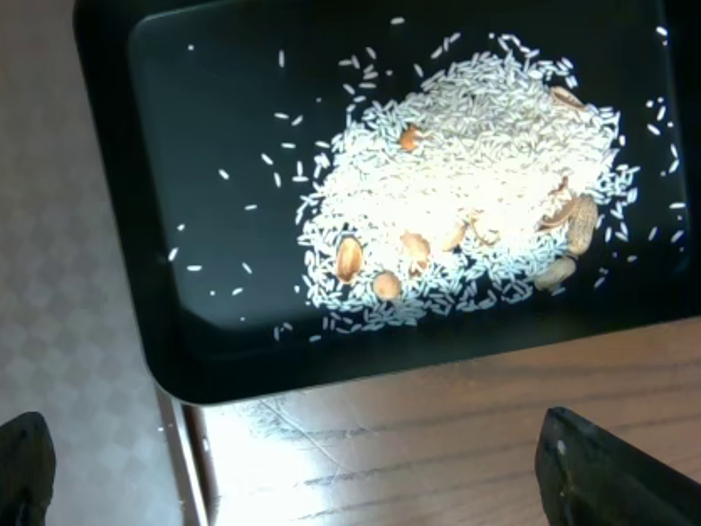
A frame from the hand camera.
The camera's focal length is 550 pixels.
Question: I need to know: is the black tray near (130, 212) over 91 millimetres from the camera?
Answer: yes

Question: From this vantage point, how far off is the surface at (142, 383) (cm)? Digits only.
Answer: 26.0

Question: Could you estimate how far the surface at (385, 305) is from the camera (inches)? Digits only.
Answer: 10.6

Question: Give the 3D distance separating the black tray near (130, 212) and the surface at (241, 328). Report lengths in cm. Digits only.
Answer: 7.7

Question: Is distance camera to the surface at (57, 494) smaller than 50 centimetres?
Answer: yes

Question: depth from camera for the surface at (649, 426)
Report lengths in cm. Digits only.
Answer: 29.3

